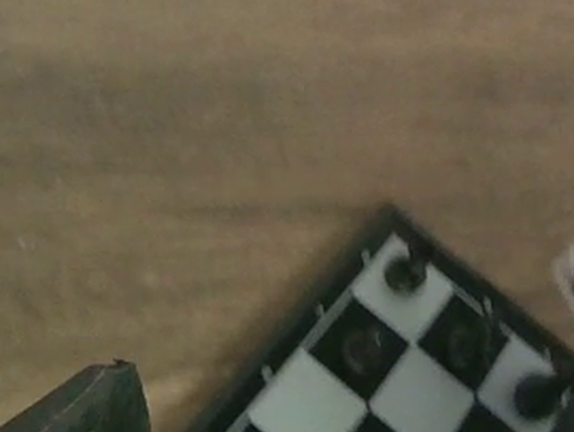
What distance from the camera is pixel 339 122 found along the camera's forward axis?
396mm

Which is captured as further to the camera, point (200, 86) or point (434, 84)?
point (434, 84)

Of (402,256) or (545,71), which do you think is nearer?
(402,256)

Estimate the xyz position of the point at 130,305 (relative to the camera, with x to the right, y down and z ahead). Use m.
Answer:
(-0.058, 0.033, 0.335)

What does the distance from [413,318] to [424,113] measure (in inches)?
4.60

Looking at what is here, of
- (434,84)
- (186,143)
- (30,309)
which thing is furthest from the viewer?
(434,84)

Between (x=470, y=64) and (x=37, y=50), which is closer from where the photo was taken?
(x=37, y=50)

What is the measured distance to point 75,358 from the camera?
0.32 m

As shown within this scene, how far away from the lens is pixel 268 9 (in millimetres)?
418

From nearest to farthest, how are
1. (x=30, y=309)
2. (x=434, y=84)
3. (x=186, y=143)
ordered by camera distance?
(x=30, y=309) < (x=186, y=143) < (x=434, y=84)

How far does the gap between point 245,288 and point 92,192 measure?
73 mm

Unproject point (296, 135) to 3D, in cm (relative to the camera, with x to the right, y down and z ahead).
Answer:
(0.5, -3.8, 38.7)

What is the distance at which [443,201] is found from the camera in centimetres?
38.9

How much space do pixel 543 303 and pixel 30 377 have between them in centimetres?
21.4

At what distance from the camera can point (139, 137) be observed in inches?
14.50

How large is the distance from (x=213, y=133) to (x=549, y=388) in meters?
0.18

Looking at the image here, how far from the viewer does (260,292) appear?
0.35 m

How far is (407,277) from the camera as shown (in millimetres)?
338

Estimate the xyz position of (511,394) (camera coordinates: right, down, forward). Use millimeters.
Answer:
(90, 71, 334)

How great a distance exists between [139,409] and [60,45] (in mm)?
306

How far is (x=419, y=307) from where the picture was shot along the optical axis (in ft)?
1.12

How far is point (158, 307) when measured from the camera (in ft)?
1.11

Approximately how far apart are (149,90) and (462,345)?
17.5 centimetres
